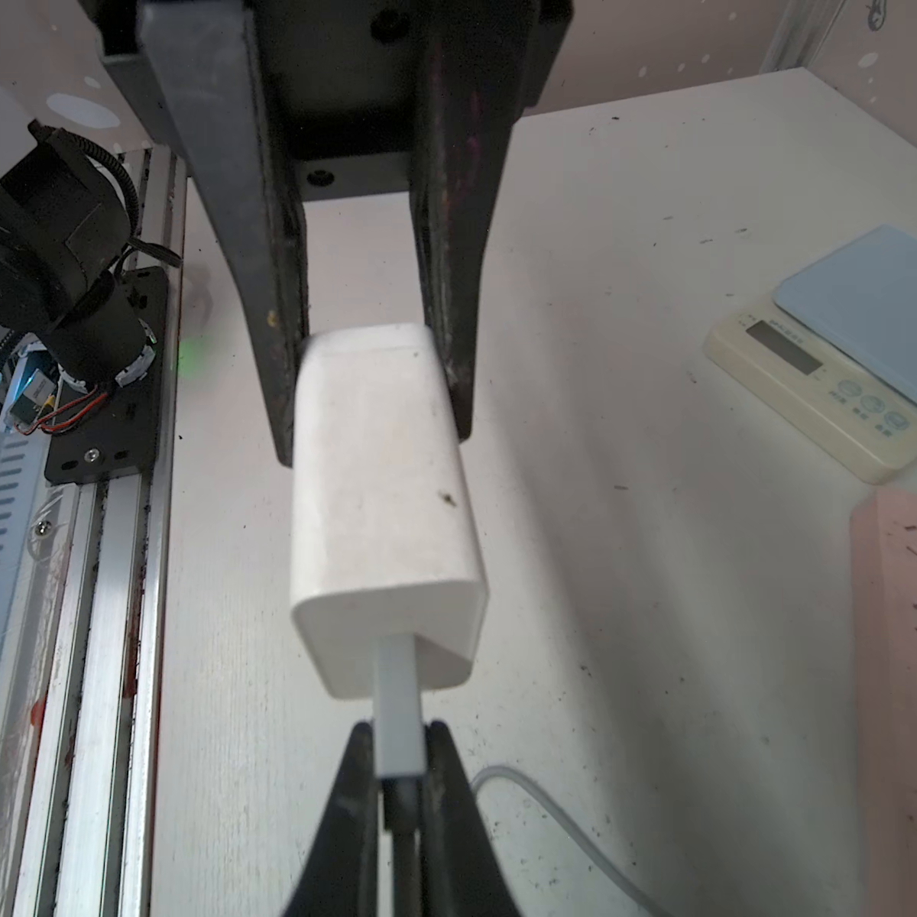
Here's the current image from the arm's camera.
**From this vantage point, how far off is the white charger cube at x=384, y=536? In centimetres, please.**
8.0 centimetres.

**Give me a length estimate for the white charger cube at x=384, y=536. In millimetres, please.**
56 millimetres.

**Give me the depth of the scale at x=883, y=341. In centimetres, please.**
33.1 centimetres.

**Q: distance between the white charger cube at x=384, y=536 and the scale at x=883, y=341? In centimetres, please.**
41.2 centimetres.

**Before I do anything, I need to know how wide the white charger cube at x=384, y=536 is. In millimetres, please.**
29 millimetres.

